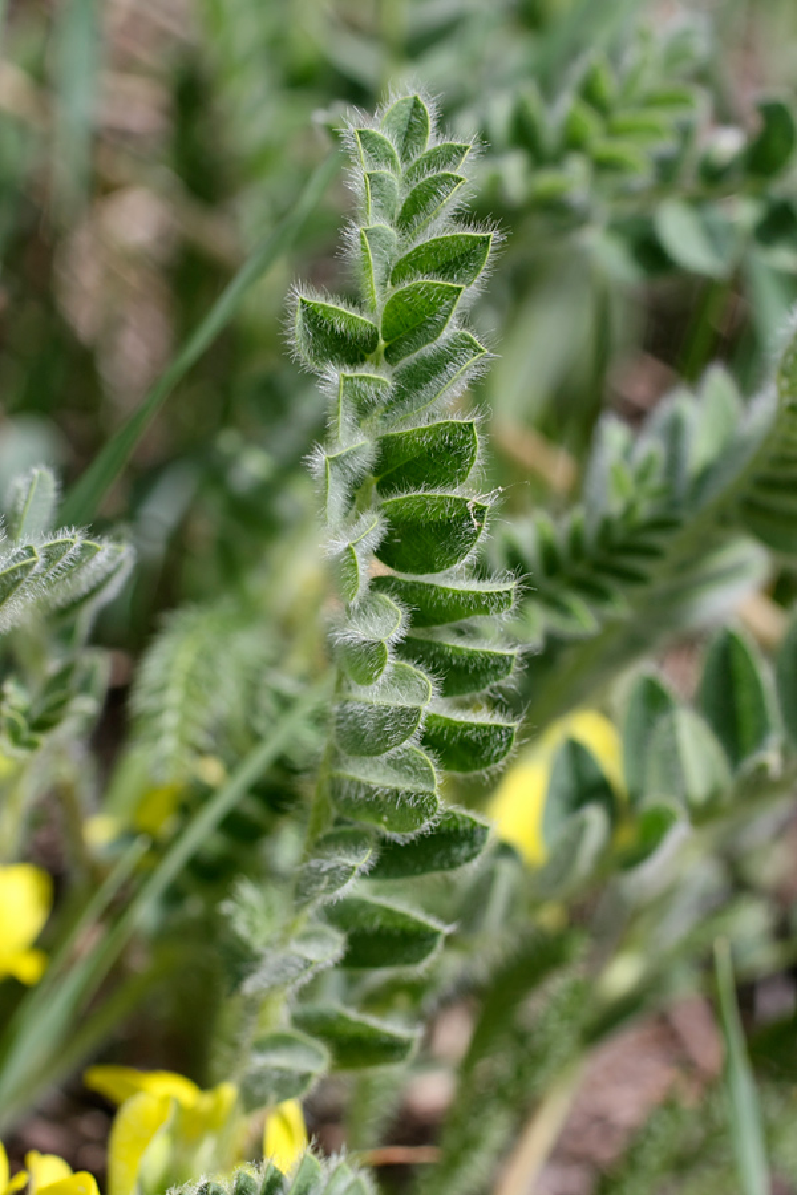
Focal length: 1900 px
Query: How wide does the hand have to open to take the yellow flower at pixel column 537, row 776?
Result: 0.012 m.
